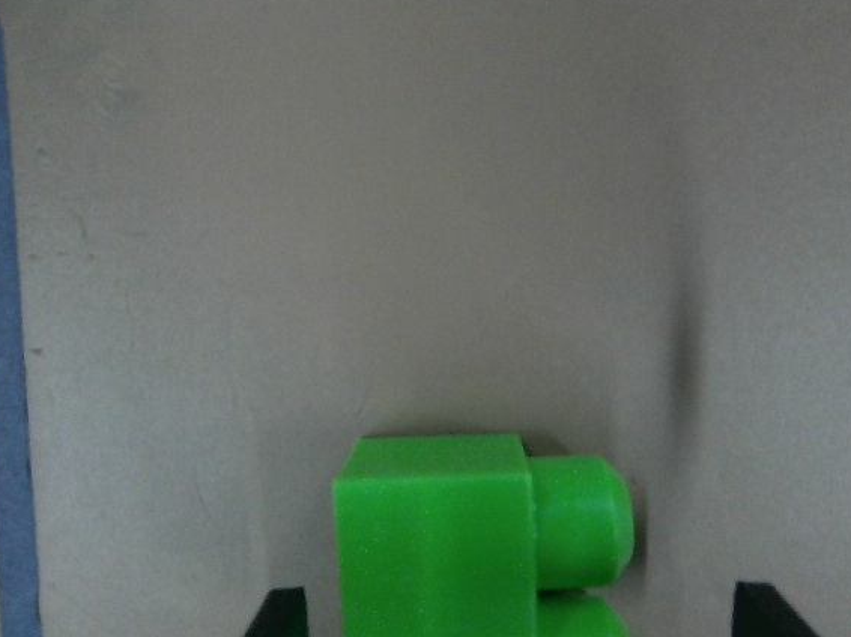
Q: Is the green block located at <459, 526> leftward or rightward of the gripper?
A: My answer: left.
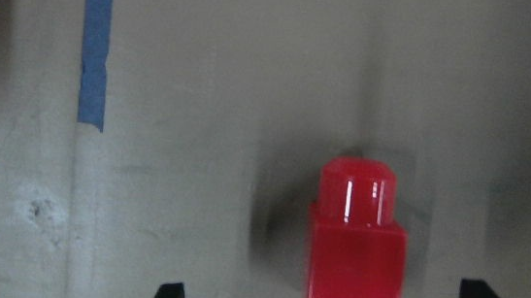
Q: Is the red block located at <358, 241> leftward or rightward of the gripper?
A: My answer: right.
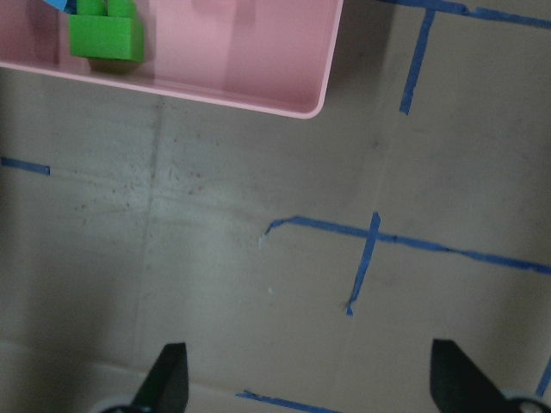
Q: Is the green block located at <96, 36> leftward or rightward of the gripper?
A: My answer: left.
